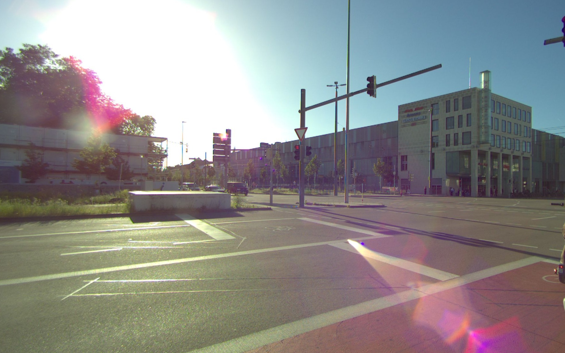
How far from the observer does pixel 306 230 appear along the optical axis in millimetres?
8563

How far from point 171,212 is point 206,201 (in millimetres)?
1747

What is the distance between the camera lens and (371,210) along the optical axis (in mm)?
14478

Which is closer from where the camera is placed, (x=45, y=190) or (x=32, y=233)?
(x=32, y=233)

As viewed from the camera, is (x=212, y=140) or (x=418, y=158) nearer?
(x=212, y=140)

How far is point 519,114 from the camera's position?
70.6 meters

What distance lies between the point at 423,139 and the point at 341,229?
67.4m

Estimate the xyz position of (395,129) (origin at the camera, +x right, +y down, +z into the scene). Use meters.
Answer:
(28.20, -11.18, 74.23)

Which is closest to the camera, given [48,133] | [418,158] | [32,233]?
[32,233]

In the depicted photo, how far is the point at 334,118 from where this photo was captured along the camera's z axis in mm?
40605

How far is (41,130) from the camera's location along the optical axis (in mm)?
39727

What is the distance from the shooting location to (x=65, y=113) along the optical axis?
5072cm

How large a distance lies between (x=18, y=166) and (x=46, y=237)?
1518 inches

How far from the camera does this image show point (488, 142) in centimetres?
6254

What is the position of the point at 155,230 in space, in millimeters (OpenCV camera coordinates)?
(-3339, 1379, 7973)

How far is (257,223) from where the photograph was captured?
9334mm

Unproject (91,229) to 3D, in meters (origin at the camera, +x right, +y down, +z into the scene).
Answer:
(-5.17, 1.38, 8.18)

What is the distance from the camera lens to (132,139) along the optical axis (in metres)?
45.4

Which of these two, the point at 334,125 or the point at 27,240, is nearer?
the point at 27,240

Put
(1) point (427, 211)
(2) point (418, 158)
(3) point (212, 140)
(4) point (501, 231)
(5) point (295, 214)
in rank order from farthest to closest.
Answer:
(2) point (418, 158)
(3) point (212, 140)
(1) point (427, 211)
(5) point (295, 214)
(4) point (501, 231)

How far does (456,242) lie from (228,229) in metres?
5.83

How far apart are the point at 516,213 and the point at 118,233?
16.9m

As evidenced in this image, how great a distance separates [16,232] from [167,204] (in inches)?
203
